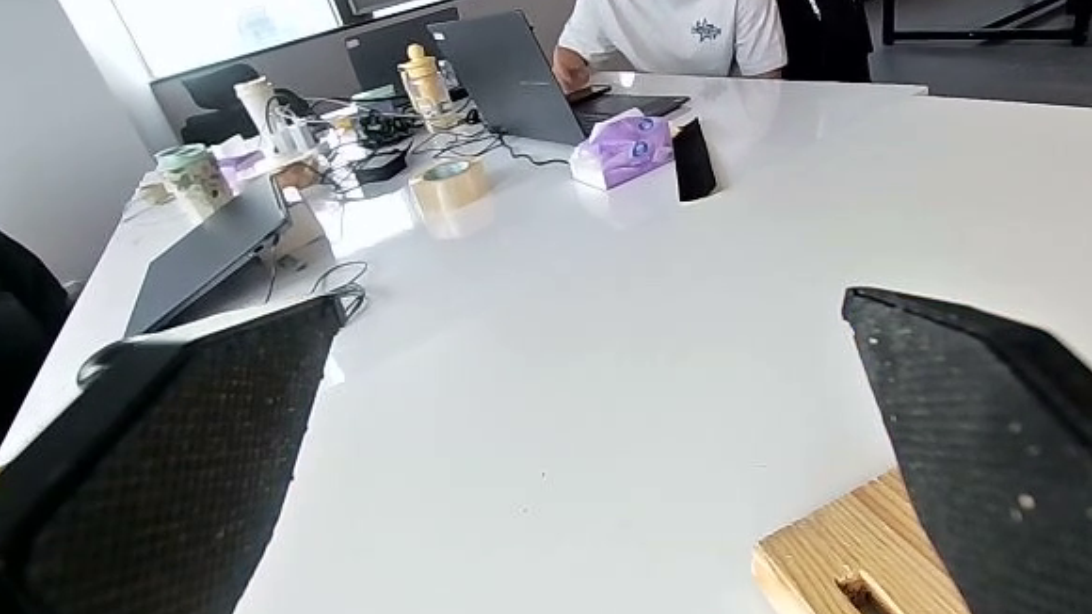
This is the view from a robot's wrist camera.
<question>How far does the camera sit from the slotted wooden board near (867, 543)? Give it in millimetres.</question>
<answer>259 mm</answer>
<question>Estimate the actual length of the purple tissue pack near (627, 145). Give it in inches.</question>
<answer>5.6 in</answer>
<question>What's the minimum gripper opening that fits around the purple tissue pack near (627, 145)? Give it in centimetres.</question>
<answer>8.1 cm</answer>
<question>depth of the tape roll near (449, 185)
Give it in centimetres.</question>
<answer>83.5 cm</answer>
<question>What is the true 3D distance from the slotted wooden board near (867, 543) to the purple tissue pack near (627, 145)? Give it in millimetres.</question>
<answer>559 mm</answer>
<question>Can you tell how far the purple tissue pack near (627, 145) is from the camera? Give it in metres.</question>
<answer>0.737 m</answer>
